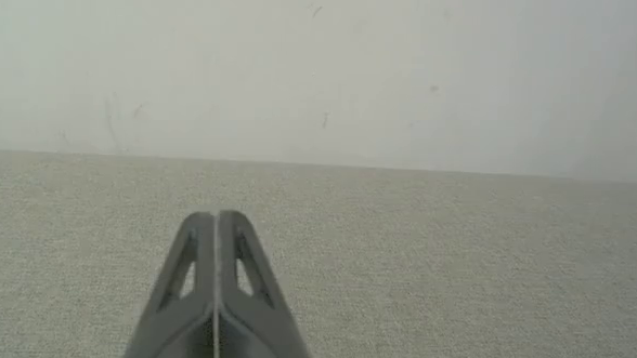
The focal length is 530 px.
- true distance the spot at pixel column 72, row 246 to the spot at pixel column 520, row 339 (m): 0.275
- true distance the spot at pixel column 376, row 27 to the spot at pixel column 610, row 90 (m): 0.312
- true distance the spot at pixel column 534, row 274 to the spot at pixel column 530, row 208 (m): 0.096
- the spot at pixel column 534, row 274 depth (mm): 375
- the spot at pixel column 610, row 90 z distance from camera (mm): 709
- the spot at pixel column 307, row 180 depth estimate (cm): 46.8
